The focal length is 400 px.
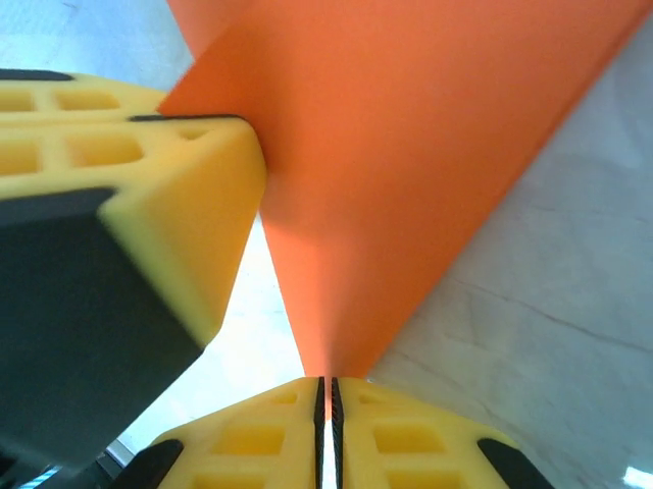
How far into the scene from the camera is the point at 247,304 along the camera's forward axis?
116 millimetres

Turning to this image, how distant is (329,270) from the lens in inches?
3.33

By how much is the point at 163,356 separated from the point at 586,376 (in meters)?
0.067

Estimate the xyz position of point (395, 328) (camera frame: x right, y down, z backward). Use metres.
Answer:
(0.015, 0.017, -0.082)

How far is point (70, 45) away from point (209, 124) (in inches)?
3.57

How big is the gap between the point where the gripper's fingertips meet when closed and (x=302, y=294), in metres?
0.024

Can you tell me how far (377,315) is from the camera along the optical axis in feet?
0.271

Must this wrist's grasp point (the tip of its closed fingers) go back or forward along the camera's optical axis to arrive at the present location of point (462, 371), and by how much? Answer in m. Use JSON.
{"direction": "back", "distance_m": 0.017}

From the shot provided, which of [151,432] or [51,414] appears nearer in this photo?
[51,414]

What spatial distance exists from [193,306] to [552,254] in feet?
0.182

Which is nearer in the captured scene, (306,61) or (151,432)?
(306,61)

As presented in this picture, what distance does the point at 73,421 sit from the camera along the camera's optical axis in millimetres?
63

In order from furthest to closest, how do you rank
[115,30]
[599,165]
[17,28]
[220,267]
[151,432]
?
[151,432]
[17,28]
[115,30]
[220,267]
[599,165]

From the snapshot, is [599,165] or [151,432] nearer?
[599,165]

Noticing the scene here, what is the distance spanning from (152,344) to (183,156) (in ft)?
0.099

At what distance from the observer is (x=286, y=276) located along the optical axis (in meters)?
0.096

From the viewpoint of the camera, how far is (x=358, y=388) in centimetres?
8.1

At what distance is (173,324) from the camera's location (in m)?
0.064

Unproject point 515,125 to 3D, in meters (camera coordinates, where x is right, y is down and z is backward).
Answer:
(0.026, -0.016, -0.054)

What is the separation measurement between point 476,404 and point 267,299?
57mm

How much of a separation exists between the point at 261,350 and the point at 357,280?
0.053 meters

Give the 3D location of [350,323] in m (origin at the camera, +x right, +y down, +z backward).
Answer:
(0.006, 0.017, -0.087)

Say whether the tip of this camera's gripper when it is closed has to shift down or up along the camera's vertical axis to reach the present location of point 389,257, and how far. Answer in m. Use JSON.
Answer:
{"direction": "up", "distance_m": 0.033}

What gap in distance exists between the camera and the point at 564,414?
6.5cm

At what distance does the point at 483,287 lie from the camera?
0.066 m

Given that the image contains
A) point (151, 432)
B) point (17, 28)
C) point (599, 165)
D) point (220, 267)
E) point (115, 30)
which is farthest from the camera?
point (151, 432)

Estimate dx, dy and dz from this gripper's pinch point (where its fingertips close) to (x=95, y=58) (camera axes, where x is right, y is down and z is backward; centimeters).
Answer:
(-6.9, -9.1, -2.6)
